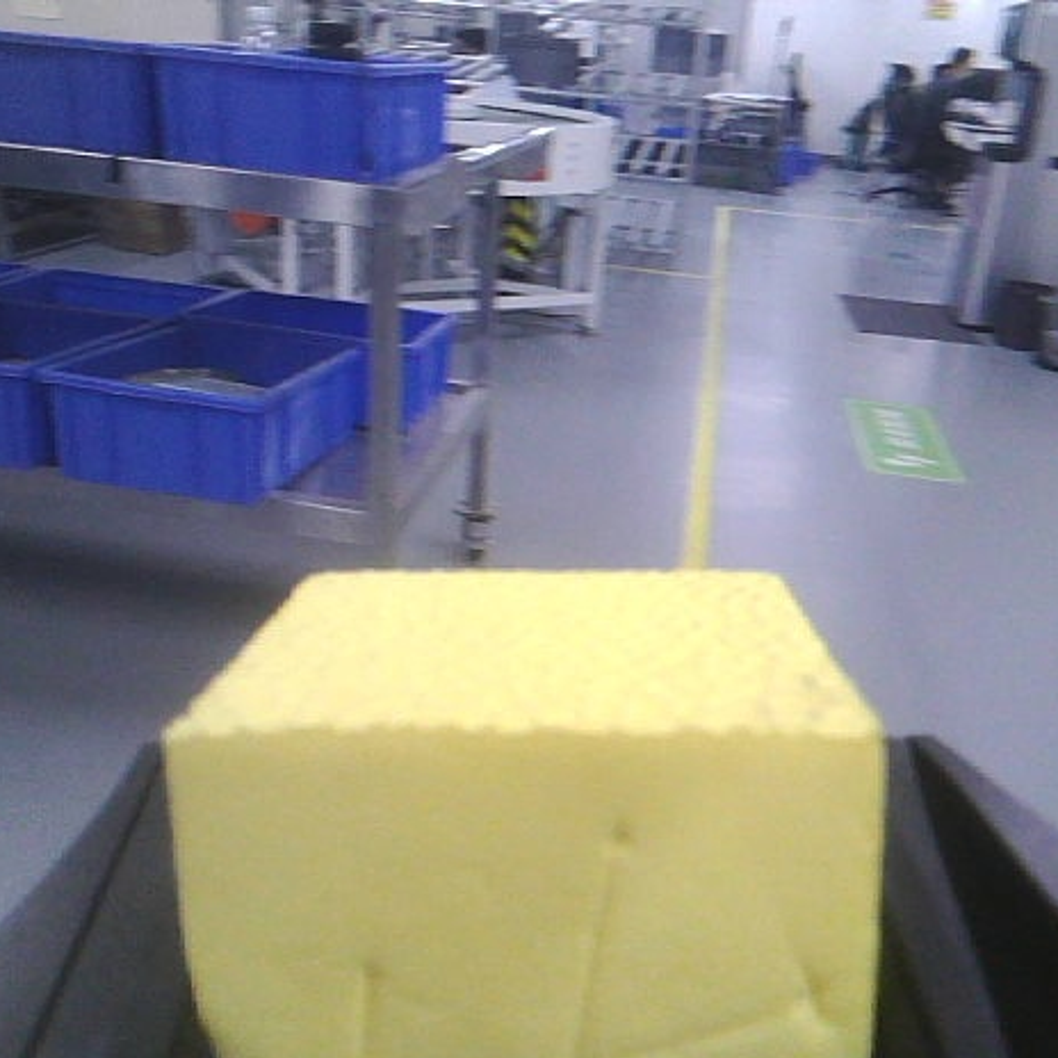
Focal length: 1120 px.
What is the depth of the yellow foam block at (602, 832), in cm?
7.7
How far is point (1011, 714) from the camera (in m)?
2.283
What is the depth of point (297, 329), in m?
2.126
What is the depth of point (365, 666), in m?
0.084
